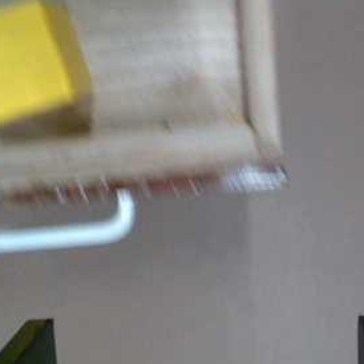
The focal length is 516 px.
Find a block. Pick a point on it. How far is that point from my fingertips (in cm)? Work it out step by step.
Where the fingertips would meet: at (207, 326), depth: about 16.4 cm
Block: at (19, 62), depth: about 24.2 cm
Ahead = object depth - fingertip depth = 24.2 - 16.4 = 7.8 cm
Right of the fingertips: about -9.4 cm
Down from the fingertips: about -9.6 cm
Straight-line distance = sqrt(ahead^2 + right^2 + down^2) = sqrt(7.8^2 + (-9.4)^2 + (-9.6)^2) = 15.5 cm
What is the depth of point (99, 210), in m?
0.42
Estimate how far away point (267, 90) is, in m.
0.26
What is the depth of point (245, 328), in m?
0.44
